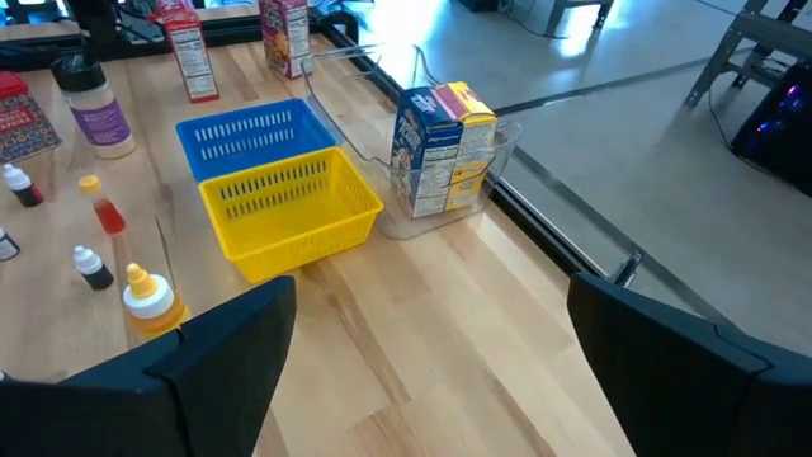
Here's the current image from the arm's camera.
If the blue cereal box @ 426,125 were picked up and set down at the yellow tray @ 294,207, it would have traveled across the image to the left.
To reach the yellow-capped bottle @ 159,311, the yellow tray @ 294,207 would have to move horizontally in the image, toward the left.
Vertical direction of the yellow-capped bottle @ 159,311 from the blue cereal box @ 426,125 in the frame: down
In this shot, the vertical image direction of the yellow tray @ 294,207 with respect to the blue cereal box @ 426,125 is down.
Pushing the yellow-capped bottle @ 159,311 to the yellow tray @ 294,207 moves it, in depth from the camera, farther
